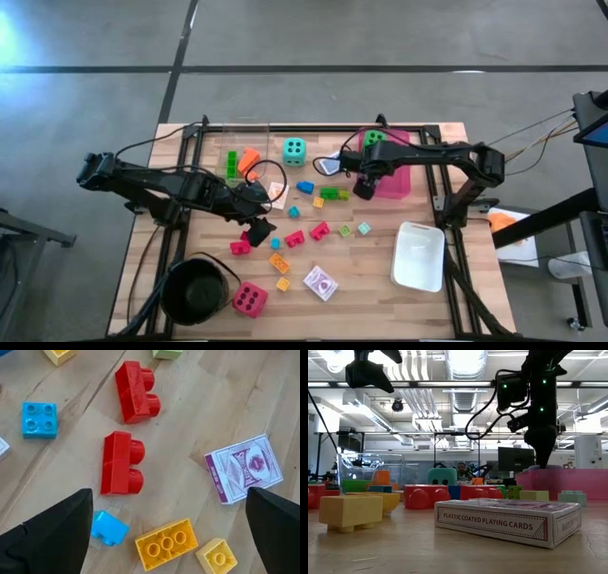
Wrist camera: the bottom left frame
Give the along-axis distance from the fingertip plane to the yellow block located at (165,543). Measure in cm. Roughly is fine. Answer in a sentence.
I'd say 15 centimeters.
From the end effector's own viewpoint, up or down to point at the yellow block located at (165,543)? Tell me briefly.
Down, in its own frame.
